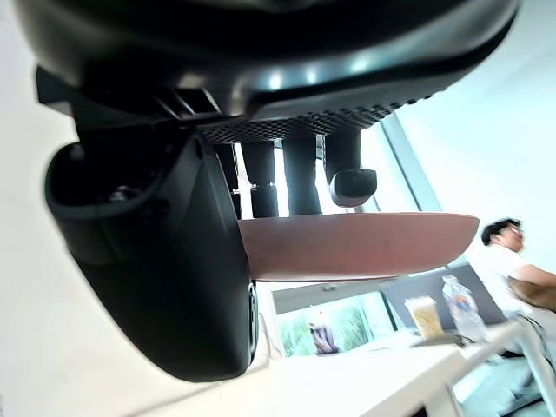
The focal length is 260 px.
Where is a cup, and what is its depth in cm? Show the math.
Pixel: (421, 307)
Edges: (414, 321), (437, 310)
Size in the image = sqrt((437 - 414)^2 + (321 - 310)^2) = 25 px
Physical size: about 7.4 cm
Distance = focal length * physical size / size in the image = 260 * 7.4 / 25 = 77.0 cm
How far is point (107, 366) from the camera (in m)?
0.63
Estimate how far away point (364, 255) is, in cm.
10.3
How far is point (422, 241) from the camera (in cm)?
10.3
